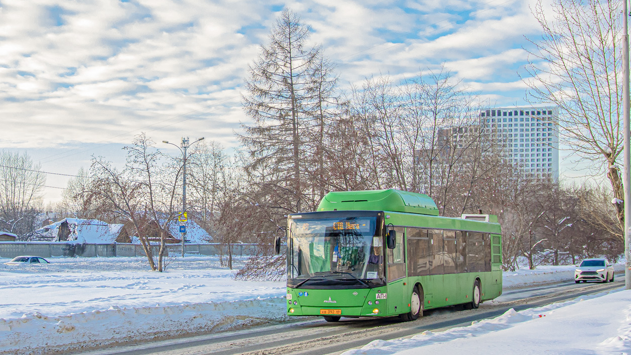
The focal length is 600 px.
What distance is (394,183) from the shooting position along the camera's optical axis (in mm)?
28987

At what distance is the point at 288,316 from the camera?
54.2 ft

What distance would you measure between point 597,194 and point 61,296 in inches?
1160

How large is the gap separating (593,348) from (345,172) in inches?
708

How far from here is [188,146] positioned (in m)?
40.5

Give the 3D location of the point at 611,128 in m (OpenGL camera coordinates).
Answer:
(10.77, 1.79, -21.19)

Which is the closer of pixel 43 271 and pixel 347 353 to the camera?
pixel 347 353

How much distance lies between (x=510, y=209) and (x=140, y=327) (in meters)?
33.6

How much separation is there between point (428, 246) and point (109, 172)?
26348 millimetres

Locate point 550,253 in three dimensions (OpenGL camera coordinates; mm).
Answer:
(27079, -8769, -67398)

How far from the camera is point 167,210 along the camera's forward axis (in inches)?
1489

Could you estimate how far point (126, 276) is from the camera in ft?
99.4

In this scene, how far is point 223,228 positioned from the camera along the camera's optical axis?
28.9 metres

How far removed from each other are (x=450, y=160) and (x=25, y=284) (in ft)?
66.4

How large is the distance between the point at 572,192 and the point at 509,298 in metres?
44.5

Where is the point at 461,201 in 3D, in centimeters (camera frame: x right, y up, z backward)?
(813, -131, -3275)

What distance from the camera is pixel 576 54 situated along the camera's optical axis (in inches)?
829

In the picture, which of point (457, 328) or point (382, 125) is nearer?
point (457, 328)

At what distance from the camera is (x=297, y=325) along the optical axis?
14.6 meters

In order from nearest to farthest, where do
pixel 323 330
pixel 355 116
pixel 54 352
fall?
1. pixel 54 352
2. pixel 323 330
3. pixel 355 116

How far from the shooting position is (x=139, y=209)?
3722 centimetres

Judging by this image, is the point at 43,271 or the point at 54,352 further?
the point at 43,271

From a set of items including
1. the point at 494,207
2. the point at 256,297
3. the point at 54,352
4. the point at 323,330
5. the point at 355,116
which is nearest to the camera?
the point at 54,352
